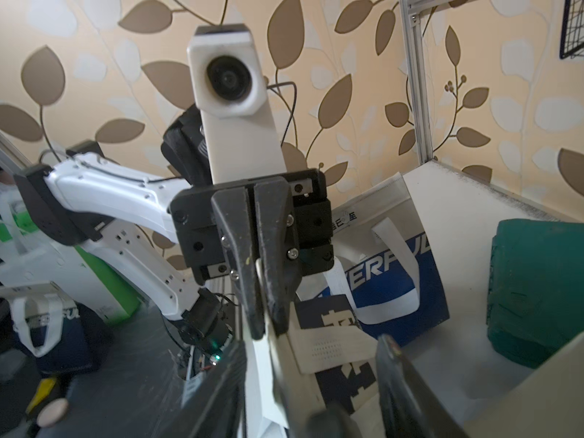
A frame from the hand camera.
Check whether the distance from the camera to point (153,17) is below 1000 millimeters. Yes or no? yes
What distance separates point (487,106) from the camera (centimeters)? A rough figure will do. Roughly 54 centimeters from the viewpoint.
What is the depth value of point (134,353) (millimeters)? That's 683 millimeters.
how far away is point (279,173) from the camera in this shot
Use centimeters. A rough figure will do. Its depth is about 17 centimeters.
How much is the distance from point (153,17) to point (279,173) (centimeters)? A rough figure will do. ~59 centimeters
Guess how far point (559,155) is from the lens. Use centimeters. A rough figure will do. It's roughly 44 centimeters from the lens.
